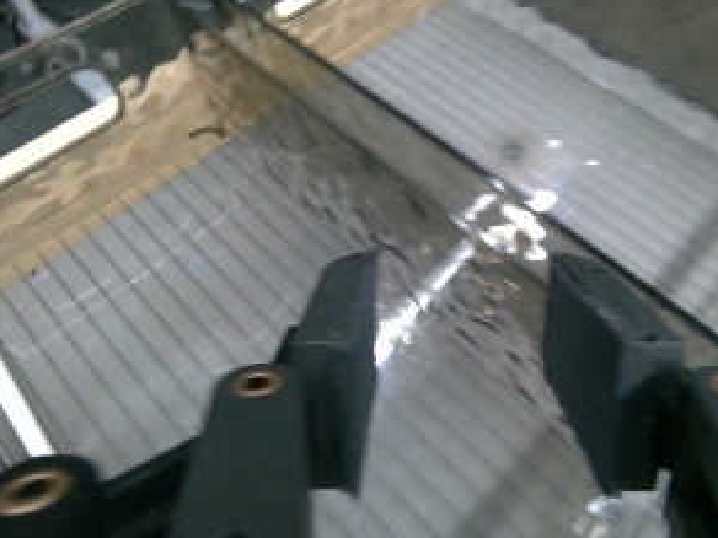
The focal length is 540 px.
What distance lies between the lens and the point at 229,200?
261 mm

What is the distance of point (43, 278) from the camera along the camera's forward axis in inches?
9.77

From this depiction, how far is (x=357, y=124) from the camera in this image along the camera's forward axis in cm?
18.7

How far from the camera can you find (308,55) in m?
0.20

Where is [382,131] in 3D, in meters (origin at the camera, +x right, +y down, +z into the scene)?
(0.008, -0.047, 0.181)

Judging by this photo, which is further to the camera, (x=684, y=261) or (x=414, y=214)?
(x=684, y=261)

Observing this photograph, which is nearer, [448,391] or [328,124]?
[328,124]

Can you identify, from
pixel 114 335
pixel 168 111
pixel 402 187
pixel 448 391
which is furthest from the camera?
pixel 168 111

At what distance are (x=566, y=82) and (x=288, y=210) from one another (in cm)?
16.9

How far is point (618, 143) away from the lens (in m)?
0.26

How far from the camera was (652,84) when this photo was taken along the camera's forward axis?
0.889ft

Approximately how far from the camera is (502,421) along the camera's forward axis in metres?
0.20

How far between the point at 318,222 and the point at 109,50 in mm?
109

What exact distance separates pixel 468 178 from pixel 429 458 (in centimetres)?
10.5

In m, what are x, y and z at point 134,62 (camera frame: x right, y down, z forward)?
(-0.095, -0.088, 0.237)

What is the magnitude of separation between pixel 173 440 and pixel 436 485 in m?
0.10

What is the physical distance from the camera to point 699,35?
23.5 cm

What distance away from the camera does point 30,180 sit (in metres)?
0.24

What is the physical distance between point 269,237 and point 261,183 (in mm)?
32

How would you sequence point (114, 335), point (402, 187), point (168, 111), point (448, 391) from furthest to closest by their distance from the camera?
point (168, 111) > point (114, 335) > point (448, 391) > point (402, 187)

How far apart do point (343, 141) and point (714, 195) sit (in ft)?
0.62

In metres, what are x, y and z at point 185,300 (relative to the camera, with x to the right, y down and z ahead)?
(-0.073, 0.014, 0.238)

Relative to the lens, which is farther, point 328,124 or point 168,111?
point 168,111
